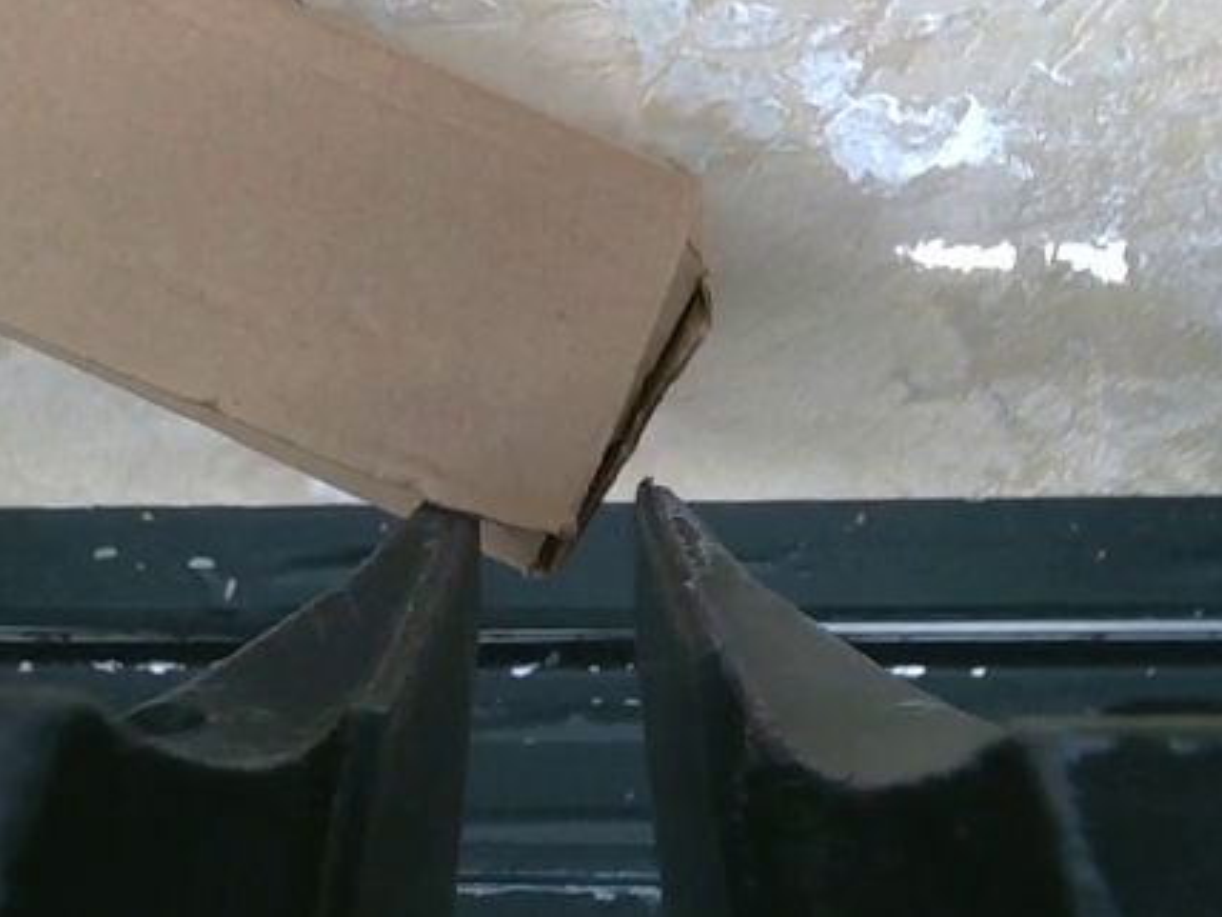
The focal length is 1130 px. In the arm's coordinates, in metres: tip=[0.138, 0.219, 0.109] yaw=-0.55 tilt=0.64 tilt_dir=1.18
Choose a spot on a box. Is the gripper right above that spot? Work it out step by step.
Box: at (144, 161)
Where the gripper would land: (554, 512)
Offset right in the image ≈ -0.050 m
Offset up in the image ≈ 0.047 m
Image right, in the arm's axes = (cos(yaw), sin(yaw)) = (cos(-0.55), sin(-0.55)) = (0.853, -0.523)
Image up, in the arm's axes = (-sin(yaw), cos(yaw)) = (0.523, 0.853)
Move = offset right · image right + offset up · image up = -0.050 · (0.853, -0.523) + 0.047 · (0.523, 0.853) = (-0.018, 0.066) m
Target = tip + move = (0.138, 0.219) + (-0.018, 0.066) = (0.120, 0.285) m
Length of the move = √((-0.018)² + 0.066²) = 0.068 m
Lined up (within 0.02 m)? 0.068 ≥ 0.02, so no
